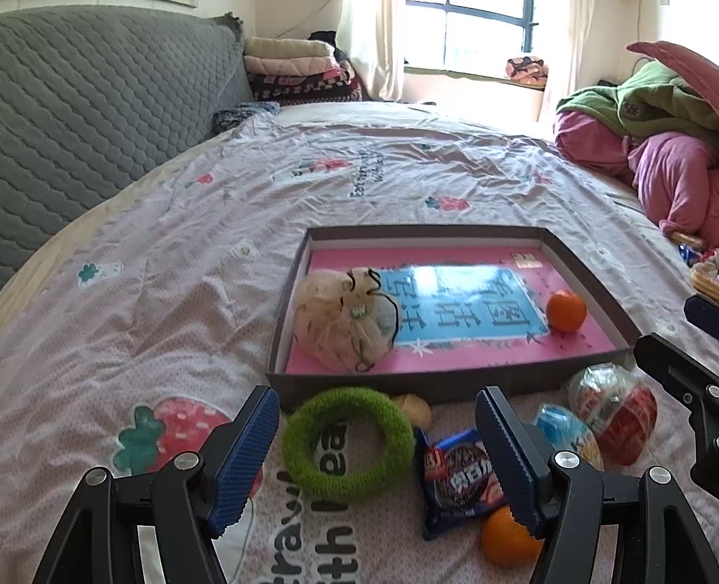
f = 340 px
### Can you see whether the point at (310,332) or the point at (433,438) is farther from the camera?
The point at (310,332) is farther.

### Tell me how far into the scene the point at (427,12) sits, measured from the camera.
It's roughly 2523 millimeters from the lens.

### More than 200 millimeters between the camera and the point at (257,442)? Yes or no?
No

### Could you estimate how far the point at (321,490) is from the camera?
Its depth is about 167 millimeters.

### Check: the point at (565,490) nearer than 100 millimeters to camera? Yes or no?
Yes

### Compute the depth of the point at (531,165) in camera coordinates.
About 655 millimeters.

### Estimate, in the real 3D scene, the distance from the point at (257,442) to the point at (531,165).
approx 769 millimeters

